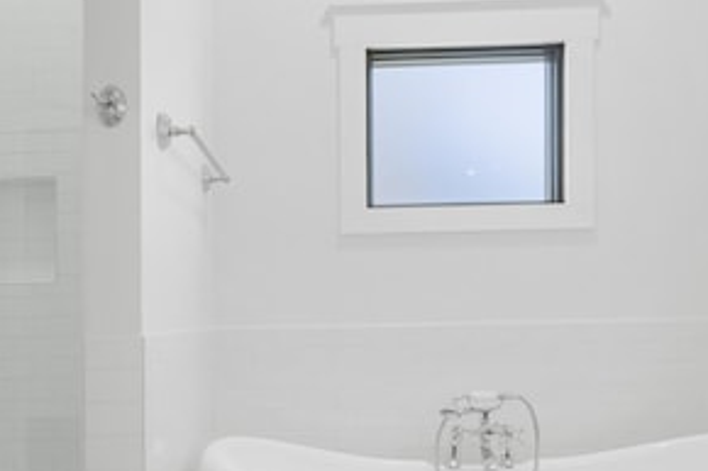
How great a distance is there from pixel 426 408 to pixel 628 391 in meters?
0.65

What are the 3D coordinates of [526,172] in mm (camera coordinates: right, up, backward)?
(580, 210, -3032)

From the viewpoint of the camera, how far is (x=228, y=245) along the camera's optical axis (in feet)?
9.35

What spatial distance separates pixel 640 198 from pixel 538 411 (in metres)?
0.77

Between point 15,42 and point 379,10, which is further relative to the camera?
point 379,10

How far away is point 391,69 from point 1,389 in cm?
165

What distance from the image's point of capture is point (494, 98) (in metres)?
3.04

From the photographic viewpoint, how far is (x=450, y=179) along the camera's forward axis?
119 inches

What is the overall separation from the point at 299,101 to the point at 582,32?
94cm

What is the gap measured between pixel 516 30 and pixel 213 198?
113cm

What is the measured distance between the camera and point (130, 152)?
5.85ft

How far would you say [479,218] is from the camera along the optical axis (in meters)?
2.88

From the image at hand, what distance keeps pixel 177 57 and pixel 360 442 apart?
4.43ft

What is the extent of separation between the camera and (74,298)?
7.32ft

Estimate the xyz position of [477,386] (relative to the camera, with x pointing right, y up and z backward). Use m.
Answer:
(0.40, -0.50, -2.82)

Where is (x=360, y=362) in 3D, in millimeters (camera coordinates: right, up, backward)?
(16, -421, -2825)

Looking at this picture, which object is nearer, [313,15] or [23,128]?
[23,128]

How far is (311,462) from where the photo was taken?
2.46 meters

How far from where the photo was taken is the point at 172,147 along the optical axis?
2175 mm

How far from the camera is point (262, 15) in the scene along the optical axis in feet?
9.56
